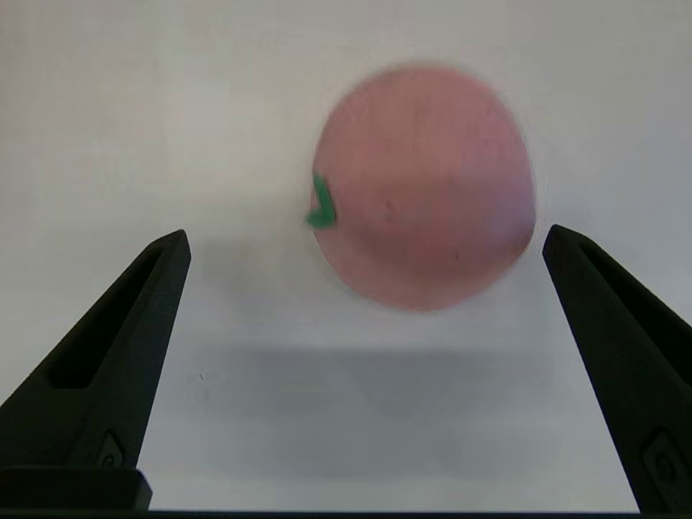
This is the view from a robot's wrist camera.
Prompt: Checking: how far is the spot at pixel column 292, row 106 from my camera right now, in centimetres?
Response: About 15.4cm.

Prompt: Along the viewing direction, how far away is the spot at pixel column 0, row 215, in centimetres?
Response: About 14.8cm.

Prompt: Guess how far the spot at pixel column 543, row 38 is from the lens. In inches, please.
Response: About 6.3in.

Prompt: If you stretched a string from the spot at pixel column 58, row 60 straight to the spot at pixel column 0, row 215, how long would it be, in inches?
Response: About 2.2in.

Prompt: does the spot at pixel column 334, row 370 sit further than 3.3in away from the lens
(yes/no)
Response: Yes.

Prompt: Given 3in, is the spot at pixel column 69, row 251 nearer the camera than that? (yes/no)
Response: No.

